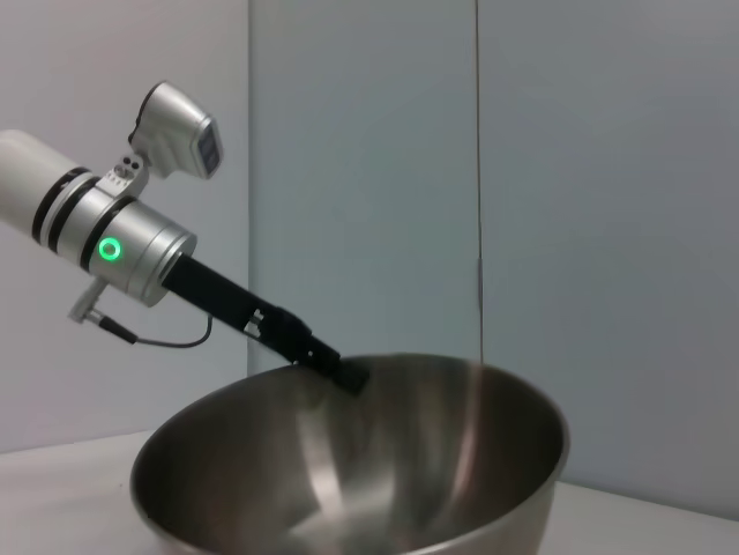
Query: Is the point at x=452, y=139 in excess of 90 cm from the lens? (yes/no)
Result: No
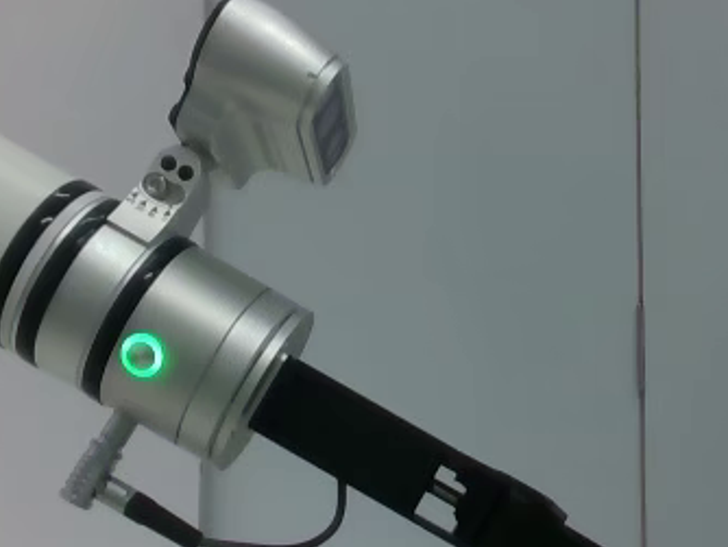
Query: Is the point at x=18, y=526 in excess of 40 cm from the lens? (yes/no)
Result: Yes
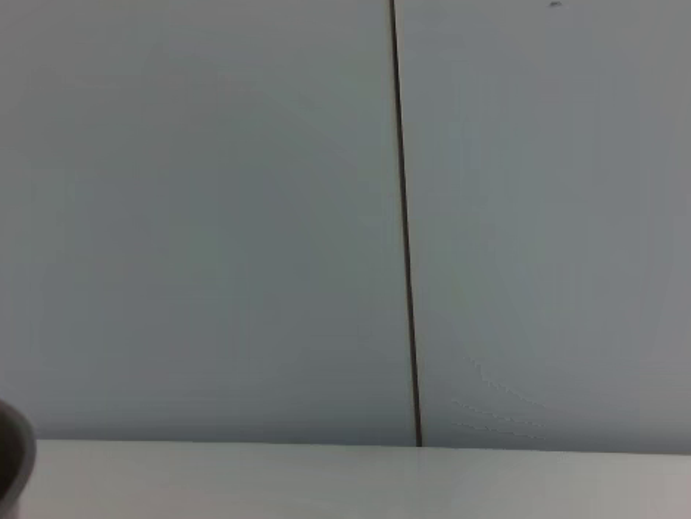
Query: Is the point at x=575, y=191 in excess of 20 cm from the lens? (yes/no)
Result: Yes
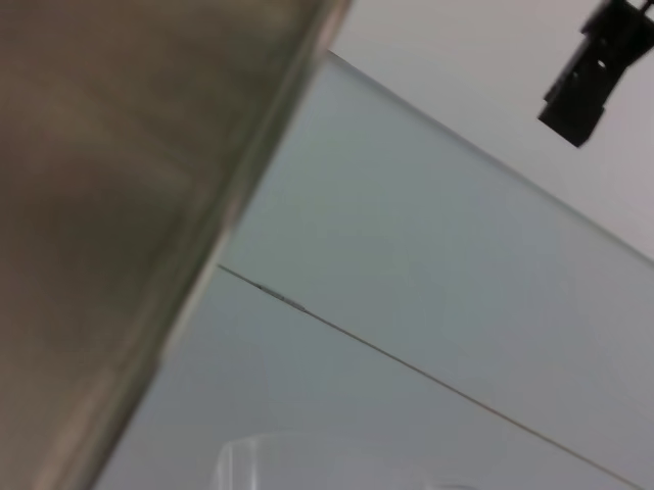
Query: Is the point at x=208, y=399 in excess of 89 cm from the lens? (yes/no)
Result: No
